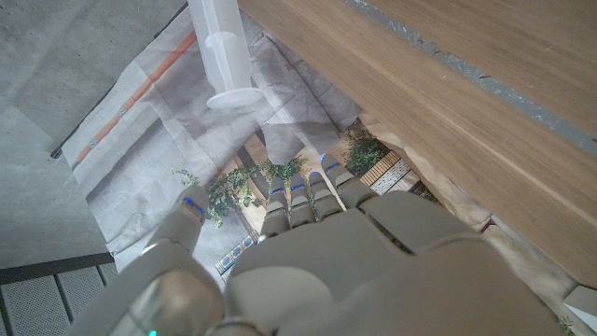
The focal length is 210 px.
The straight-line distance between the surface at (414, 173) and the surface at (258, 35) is 0.597 metres.
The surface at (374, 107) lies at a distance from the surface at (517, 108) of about 0.269 metres.
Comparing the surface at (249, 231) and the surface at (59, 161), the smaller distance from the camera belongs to the surface at (249, 231).
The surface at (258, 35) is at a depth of 0.673 metres.
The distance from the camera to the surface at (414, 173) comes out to 0.474 metres.
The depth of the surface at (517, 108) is 0.232 metres.
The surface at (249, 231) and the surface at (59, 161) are 0.890 metres apart.
